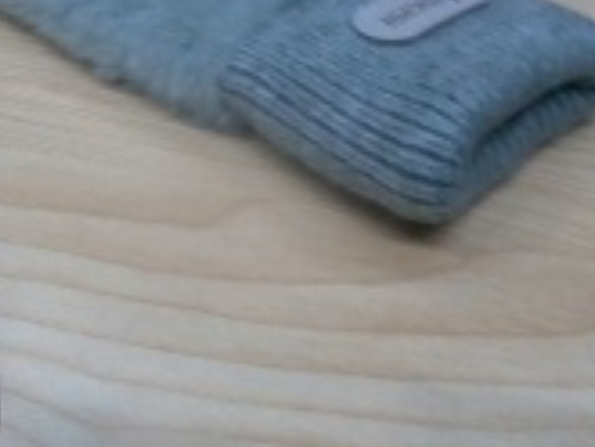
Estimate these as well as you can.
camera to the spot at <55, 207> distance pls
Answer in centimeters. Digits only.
17.6

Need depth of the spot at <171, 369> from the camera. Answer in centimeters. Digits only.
14.6

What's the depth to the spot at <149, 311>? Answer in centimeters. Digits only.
15.6

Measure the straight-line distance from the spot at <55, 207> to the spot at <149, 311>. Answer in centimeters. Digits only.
3.9

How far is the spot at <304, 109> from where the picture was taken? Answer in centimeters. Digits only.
17.5

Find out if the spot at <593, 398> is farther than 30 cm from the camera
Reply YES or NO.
NO

